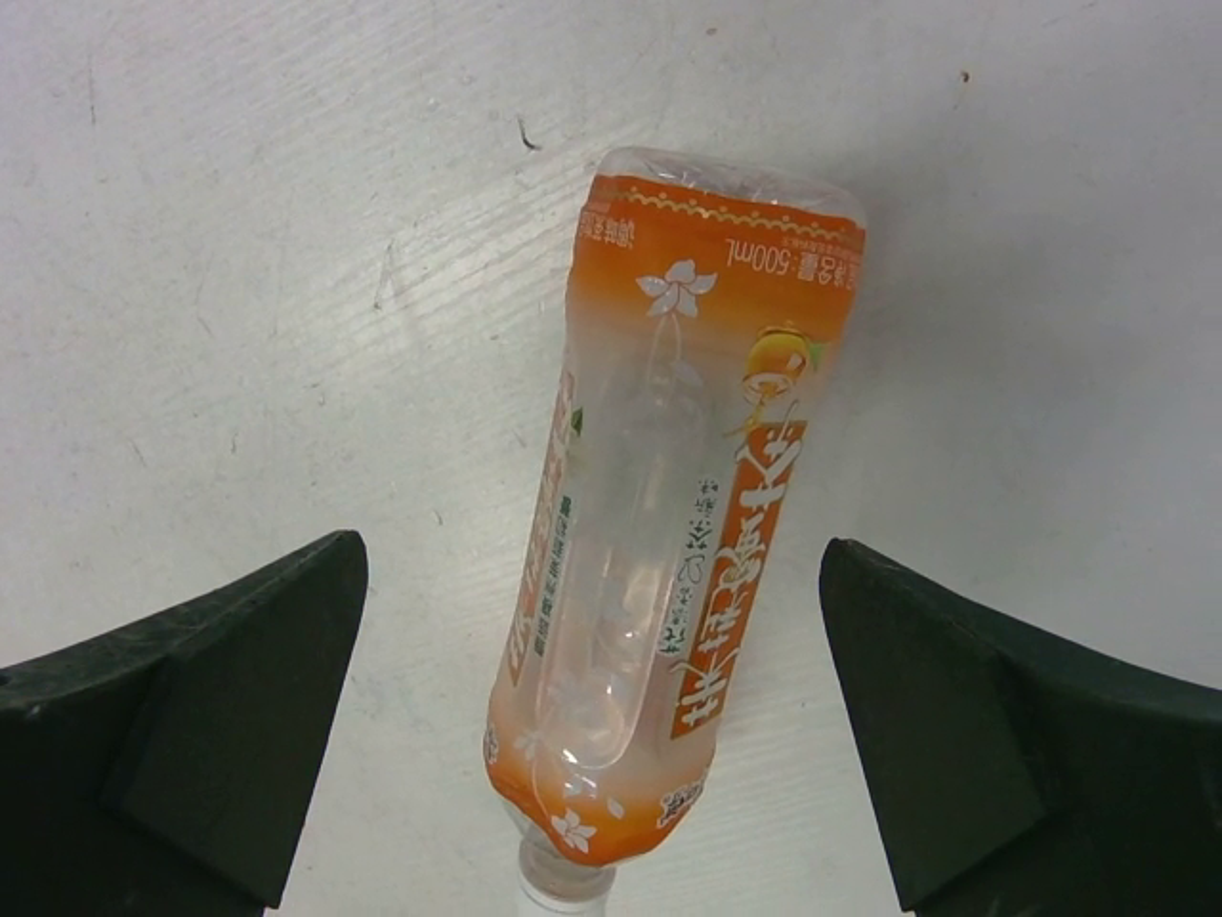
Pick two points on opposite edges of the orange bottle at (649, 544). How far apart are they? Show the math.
True size ≈ 5.2 cm
Edges: (533, 521), (762, 567)
Size in the image = √((762 - 533)² + (567 - 521)²) = 234 px
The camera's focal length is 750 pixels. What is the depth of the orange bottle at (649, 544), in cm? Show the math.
Depth = focal length · true size / size in the image = 750 · 5.2 / 234 = 16.7 cm
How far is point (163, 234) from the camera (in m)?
0.220
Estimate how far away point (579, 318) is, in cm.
15.1
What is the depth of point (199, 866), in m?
0.089
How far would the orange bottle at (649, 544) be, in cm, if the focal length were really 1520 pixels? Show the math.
Depth = focal length · true size / size in the image = 1520 · 5.2 / 234 = 33.8 cm
